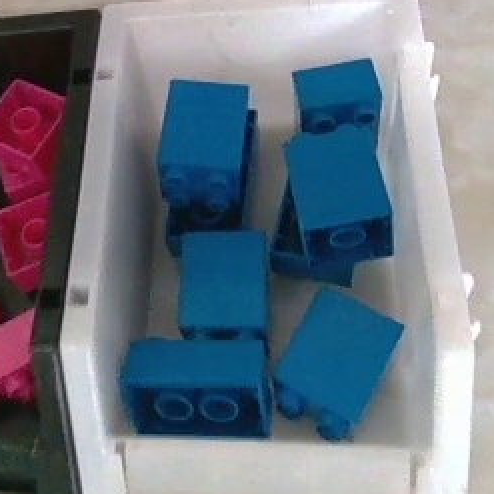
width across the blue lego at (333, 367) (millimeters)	32
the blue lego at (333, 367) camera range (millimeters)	266
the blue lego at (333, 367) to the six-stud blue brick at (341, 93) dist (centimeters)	10.3
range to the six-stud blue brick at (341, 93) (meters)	0.303
